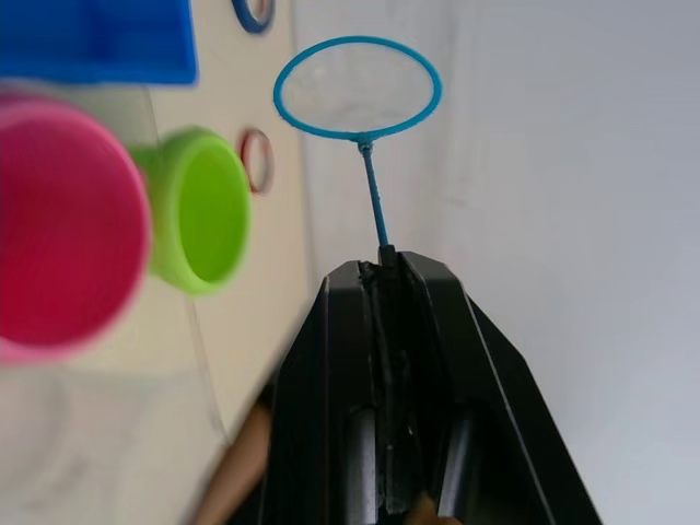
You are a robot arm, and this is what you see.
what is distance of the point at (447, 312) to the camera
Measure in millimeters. 67 millimeters
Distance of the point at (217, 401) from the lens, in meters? 0.493 meters
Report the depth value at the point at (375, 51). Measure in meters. 0.215 meters
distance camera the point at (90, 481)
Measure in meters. 0.306 meters
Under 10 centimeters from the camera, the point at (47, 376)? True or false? false
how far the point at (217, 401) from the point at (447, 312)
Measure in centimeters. 48.5 centimeters
